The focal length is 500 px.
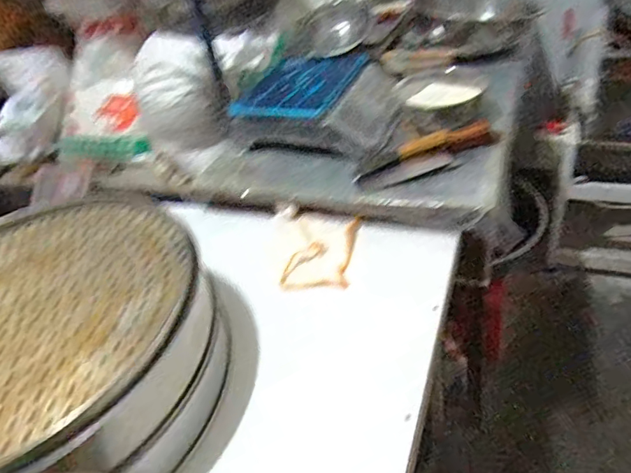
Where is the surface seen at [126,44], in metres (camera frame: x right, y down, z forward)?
(-0.652, -0.661, 1.719)

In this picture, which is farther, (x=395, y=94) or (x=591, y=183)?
(x=591, y=183)

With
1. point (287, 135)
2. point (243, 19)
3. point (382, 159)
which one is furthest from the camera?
point (243, 19)

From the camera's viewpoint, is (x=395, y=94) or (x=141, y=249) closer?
(x=141, y=249)

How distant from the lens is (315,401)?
0.787 m

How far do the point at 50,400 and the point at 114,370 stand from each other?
0.080 meters

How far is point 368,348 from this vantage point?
826mm

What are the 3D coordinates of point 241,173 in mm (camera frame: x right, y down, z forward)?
(-167, -144, 1129)

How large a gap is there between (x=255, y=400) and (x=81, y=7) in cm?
150.7

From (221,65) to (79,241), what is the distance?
0.638 metres

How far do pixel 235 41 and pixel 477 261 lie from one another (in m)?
0.856

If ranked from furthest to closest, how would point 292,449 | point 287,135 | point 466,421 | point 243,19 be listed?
point 243,19
point 466,421
point 287,135
point 292,449

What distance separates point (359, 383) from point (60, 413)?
433 millimetres

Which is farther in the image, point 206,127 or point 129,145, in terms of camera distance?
point 129,145

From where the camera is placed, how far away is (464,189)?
0.929m

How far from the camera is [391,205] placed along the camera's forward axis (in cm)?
92.7

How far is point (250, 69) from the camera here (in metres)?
1.304

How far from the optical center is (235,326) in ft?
2.720

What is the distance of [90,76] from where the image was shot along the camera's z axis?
69.51 inches

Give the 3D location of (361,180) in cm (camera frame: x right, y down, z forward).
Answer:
(9.2, -11.3, 100.5)

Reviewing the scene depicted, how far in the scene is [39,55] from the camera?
1.720 m

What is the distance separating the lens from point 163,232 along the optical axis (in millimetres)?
811

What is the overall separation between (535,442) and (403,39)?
1160mm
